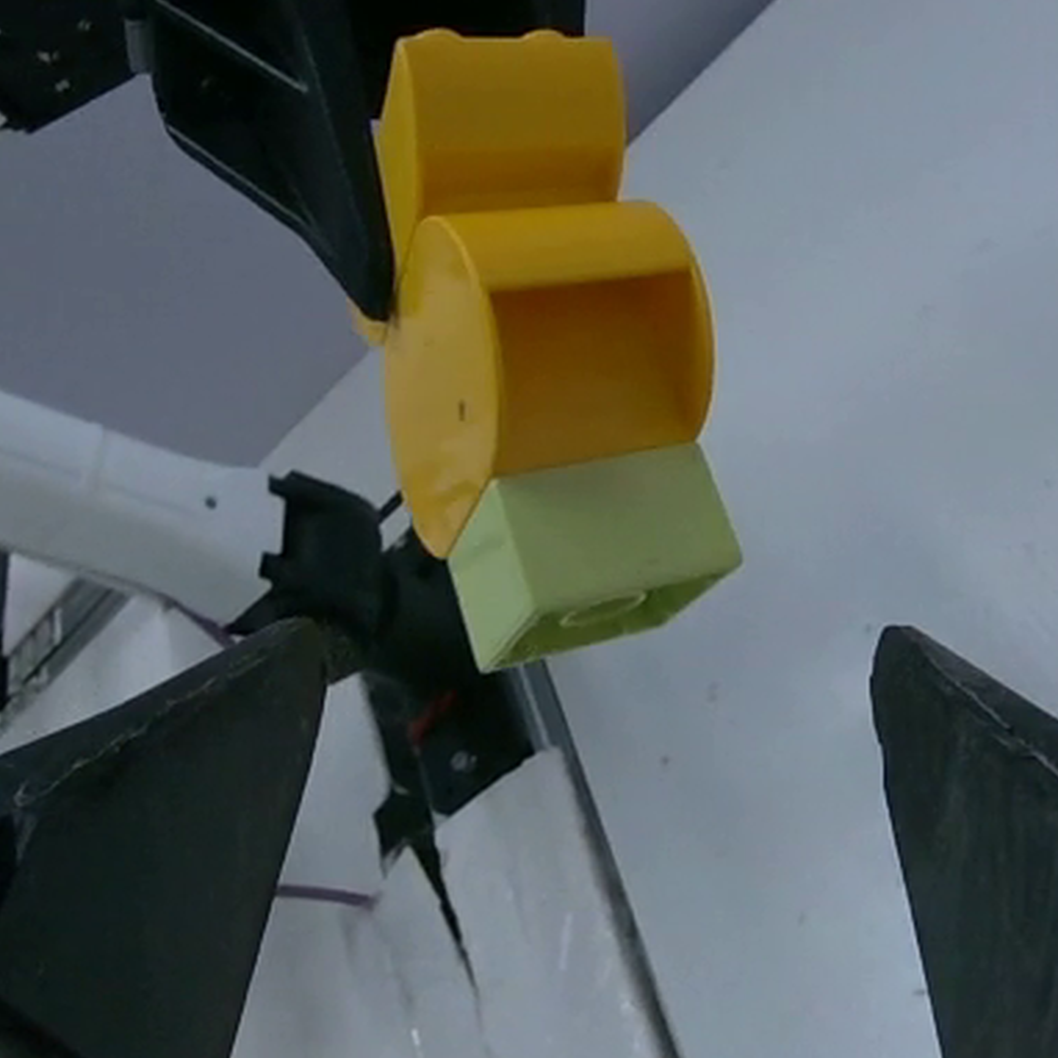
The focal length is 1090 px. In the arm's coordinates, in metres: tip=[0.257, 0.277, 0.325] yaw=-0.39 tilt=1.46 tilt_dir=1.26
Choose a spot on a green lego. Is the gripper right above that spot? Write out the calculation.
Green lego: pixel (591, 558)
Going straight down, the gripper lands at: (595, 642)
Gap right in the image ≈ 0.005 m
Gap up in the image ≈ 0.008 m
Image right, in the arm's axes = (cos(yaw), sin(yaw)) = (cos(-0.39), sin(-0.39)) = (0.925, -0.380)
Image up, in the arm's axes = (-sin(yaw), cos(yaw)) = (0.380, 0.925)
Move = gap right × image right + gap up × image up = 0.005 × (0.925, -0.380) + 0.008 × (0.380, 0.925) = (0.008, 0.006) m
Goal = tip + move = (0.257, 0.277) + (0.008, 0.006) = (0.265, 0.283) m
Length of the move = √(0.008² + 0.006²) = 0.010 m
Lined up (within 0.02 m)? 0.010 < 0.02, so yes
